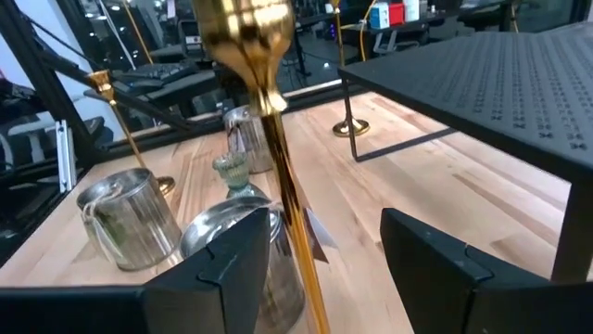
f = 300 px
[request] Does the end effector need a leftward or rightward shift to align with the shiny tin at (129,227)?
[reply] Left.
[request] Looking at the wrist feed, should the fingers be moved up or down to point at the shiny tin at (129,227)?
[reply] Down.
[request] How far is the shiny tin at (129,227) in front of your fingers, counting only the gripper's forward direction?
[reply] Roughly 0.173 m.
